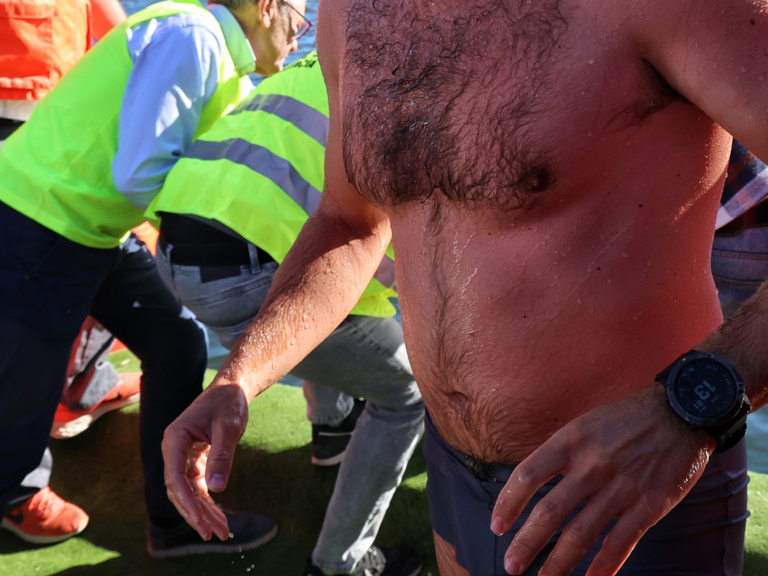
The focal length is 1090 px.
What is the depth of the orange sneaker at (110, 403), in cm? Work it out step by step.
Opposite edges: (52, 427), (140, 385)
Real size parallel to the image plane ≈ 39.4 cm
Size in the image = sqrt((140 - 52)^2 + (427 - 385)^2) = 98 px
Distance from the camera = focal length * real size / size in the image = 1090 * 39.4 / 98 = 438.2 cm
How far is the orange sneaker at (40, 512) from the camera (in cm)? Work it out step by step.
Opposite edges: (1, 526), (88, 517)
Real size parallel to the image plane ≈ 30.4 cm
Size in the image = sqrt((88 - 1)^2 + (526 - 517)^2) = 87 px
Distance from the camera = focal length * real size / size in the image = 1090 * 30.4 / 87 = 380.9 cm
